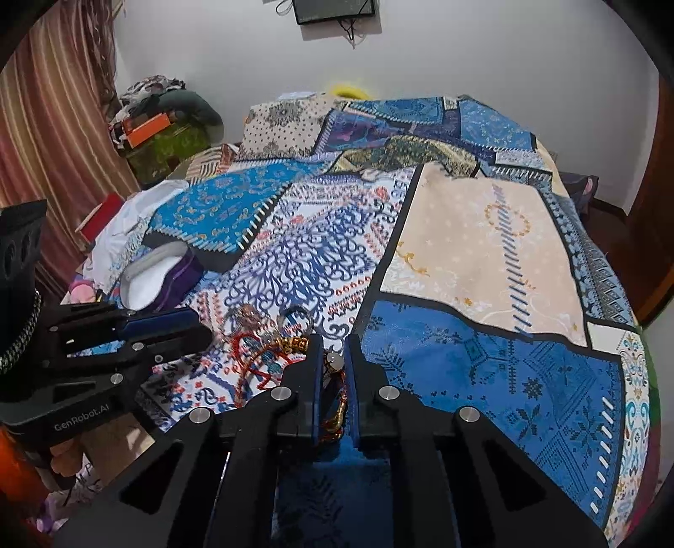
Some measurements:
depth check: the spot at pixel (530, 413) vs the spot at pixel (393, 173), which is farther
=> The spot at pixel (393, 173), by depth.
Not the pixel distance, the real one: how far is the spot at pixel (414, 216) from the spot at pixel (340, 166)?
=> They're about 24.0cm apart.
Please verify whether the lens is less than 20cm from the spot at pixel (340, 166). Write 1 for yes and 0 for no.
=> 0
Can you tell how far the spot at pixel (276, 170) is from the camera?
=> 42.1cm from the camera.
